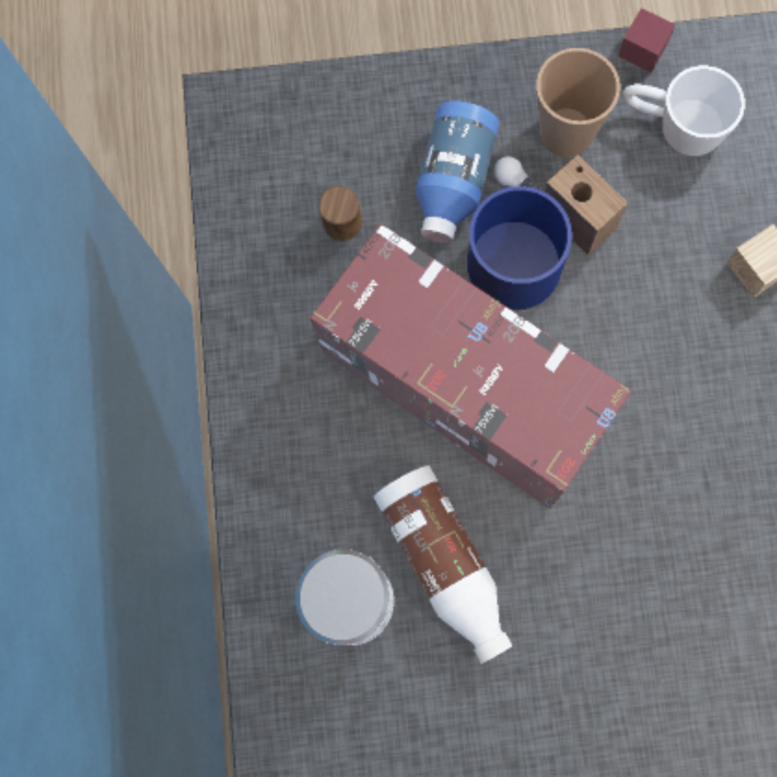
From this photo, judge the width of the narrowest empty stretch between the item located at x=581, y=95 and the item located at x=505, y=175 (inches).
1.3

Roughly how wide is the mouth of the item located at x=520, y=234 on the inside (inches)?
3.2

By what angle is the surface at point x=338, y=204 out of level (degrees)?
0

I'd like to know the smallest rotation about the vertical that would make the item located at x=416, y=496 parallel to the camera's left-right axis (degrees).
61

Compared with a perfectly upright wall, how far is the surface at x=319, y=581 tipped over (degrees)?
90

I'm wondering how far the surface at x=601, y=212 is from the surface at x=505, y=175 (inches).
4.3

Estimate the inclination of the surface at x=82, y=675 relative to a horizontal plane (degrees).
90

